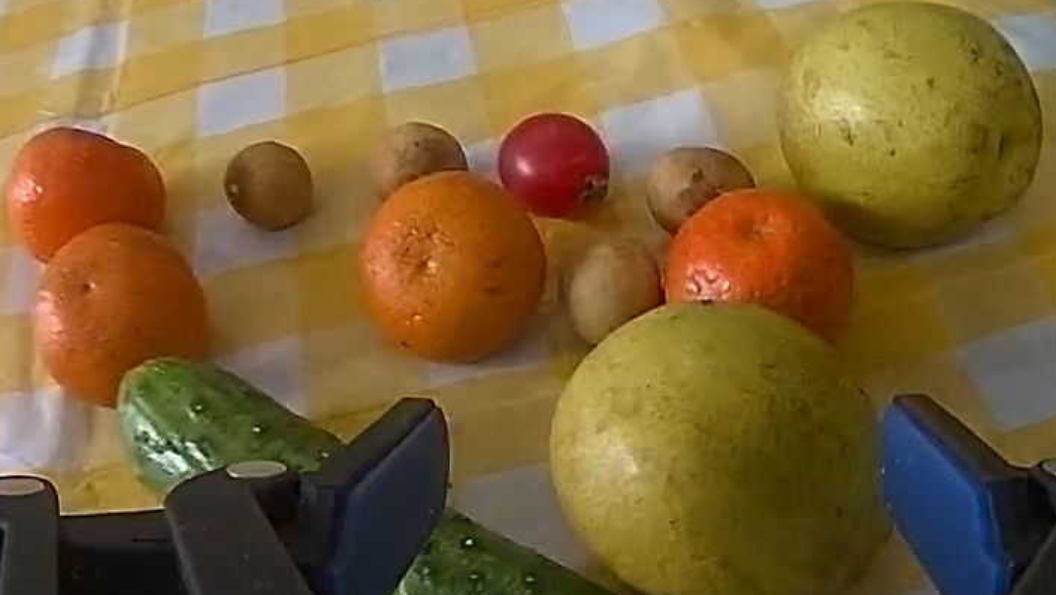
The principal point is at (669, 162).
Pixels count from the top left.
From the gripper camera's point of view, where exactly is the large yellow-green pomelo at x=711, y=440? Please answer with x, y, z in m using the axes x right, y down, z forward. (0.009, 0.051, 0.193)
